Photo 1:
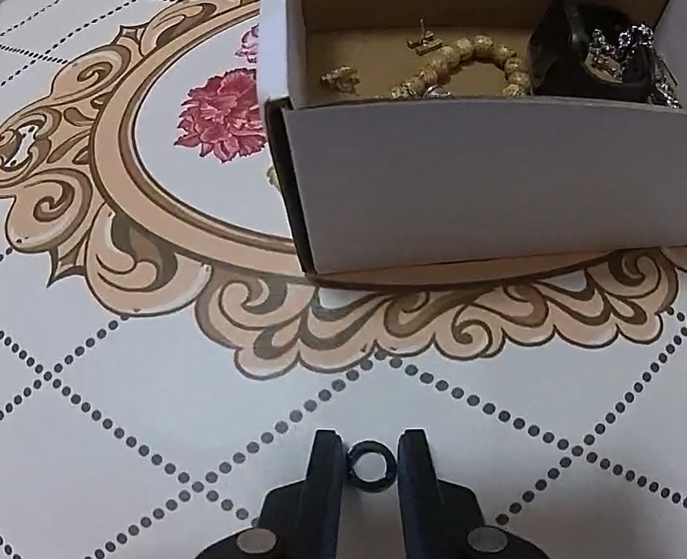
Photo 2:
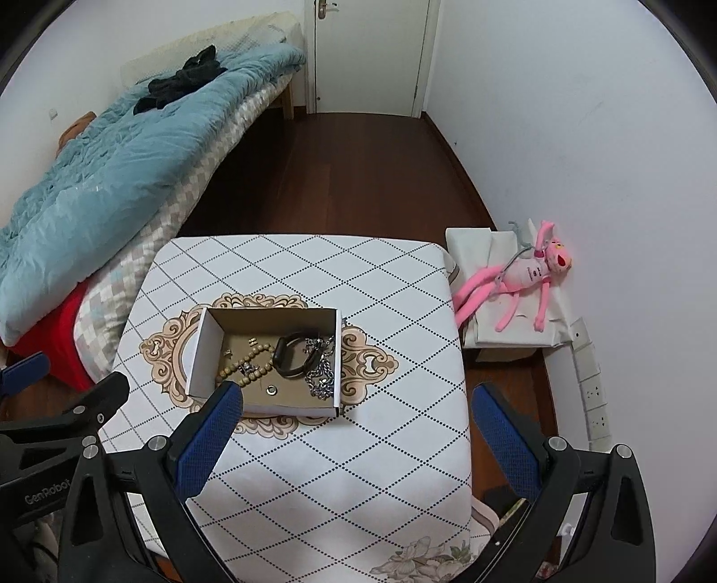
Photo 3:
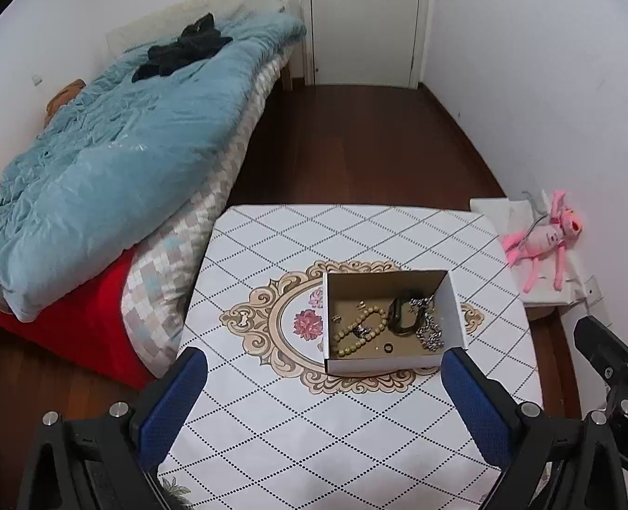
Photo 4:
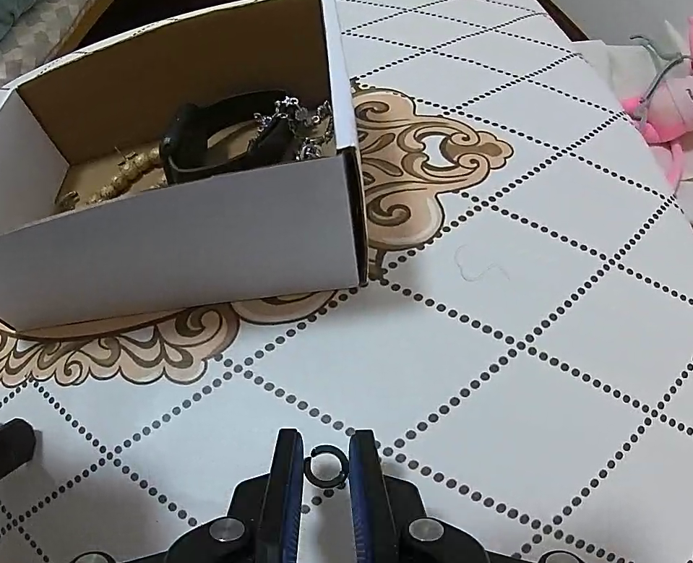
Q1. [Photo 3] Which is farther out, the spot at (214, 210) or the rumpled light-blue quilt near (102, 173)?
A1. The spot at (214, 210).

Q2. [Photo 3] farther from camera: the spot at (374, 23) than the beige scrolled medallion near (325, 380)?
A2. Yep.

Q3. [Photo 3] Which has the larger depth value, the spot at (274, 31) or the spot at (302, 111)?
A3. The spot at (302, 111).

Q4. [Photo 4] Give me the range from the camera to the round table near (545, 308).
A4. Around 16.2 cm.

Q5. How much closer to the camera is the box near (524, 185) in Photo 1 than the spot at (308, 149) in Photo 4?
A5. 9.4 cm.

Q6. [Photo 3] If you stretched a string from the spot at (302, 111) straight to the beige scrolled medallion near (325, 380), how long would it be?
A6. Around 175.3 cm.

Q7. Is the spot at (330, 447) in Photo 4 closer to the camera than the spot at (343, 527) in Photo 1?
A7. Nope.

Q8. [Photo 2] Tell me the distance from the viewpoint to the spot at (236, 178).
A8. Around 130.0 cm.

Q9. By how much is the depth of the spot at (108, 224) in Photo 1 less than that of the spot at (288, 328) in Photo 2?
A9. 20.2 cm.

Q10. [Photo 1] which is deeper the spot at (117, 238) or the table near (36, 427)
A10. The spot at (117, 238).

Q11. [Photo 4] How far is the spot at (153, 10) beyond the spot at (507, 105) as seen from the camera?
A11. Around 115.6 cm.

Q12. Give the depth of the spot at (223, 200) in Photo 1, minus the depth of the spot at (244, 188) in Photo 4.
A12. 4.3 cm.

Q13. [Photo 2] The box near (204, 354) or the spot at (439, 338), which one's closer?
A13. The box near (204, 354).

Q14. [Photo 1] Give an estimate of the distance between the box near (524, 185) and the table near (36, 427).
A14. Around 15.6 cm.

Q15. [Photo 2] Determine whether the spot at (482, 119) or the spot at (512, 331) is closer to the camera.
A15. The spot at (512, 331).

